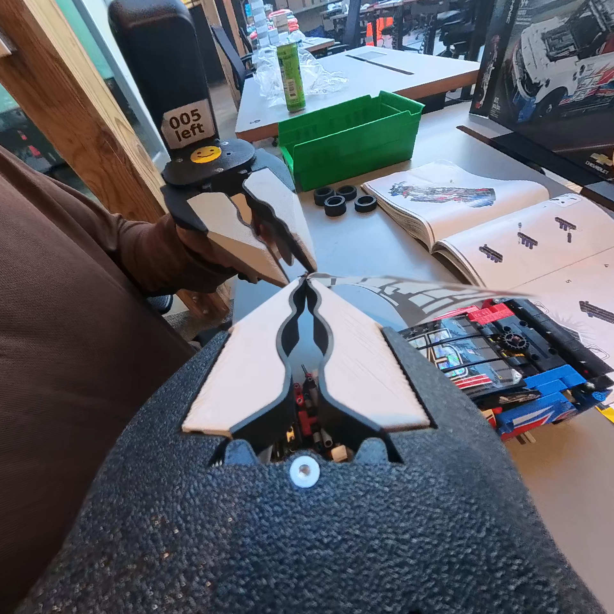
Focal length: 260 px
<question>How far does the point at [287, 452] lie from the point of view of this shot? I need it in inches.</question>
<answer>About 9.1 inches.</answer>
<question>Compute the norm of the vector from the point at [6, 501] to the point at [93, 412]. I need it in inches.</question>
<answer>Around 2.6 inches.</answer>
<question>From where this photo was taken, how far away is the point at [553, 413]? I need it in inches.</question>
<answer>About 7.7 inches from the camera.</answer>
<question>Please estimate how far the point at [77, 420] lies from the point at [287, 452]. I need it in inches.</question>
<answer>Close to 6.7 inches.</answer>
